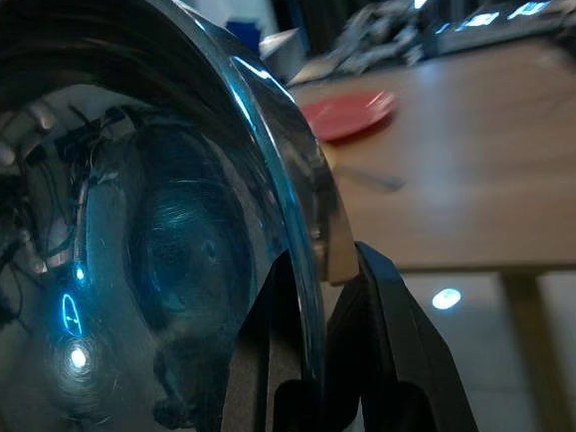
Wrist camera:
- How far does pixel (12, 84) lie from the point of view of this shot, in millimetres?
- 132 millimetres
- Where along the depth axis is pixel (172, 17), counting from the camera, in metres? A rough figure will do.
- 0.07 metres
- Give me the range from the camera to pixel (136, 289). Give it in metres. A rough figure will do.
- 0.14 metres
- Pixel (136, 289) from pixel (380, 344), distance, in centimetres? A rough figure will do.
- 10 centimetres
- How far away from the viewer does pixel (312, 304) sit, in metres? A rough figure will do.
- 0.07 metres
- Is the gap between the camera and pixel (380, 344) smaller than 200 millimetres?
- Yes
